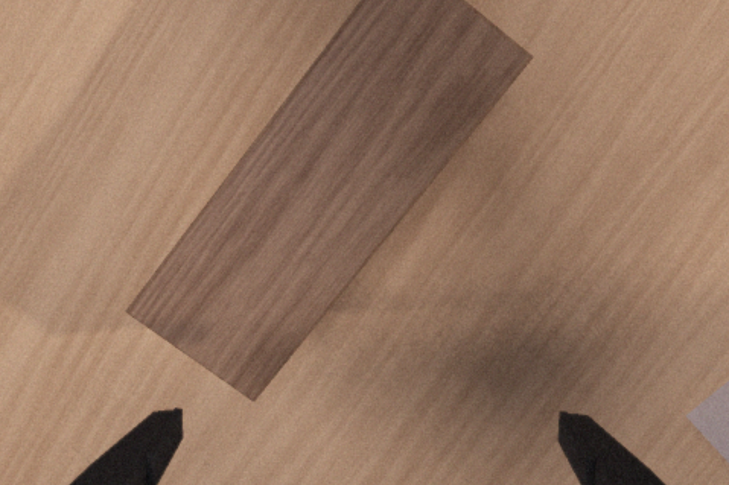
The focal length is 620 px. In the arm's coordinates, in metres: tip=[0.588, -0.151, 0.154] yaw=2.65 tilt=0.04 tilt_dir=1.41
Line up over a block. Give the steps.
Block: at (329, 177)
Going straight down, the gripper lands at: (368, 238)
Offset right in the picture ≈ -0.012 m
Offset up in the picture ≈ 0.039 m
Picture right, in the arm's axes = (cos(yaw), sin(yaw)) = (cos(2.65), sin(2.65)) = (-0.882, 0.472)
Picture up, in the arm's axes = (-sin(yaw), cos(yaw)) = (-0.472, -0.882)
Move = offset right × picture right + offset up × picture up = -0.012 × (-0.882, 0.472) + 0.039 × (-0.472, -0.882) = (-0.008, -0.040) m
Goal = tip + move = (0.588, -0.151) + (-0.008, -0.040) = (0.580, -0.191) m
Distance to move = √((-0.008)² + (-0.040)²) = 0.041 m
Lined up to begin with (within 0.02 m)? 0.041 ≥ 0.02, so no
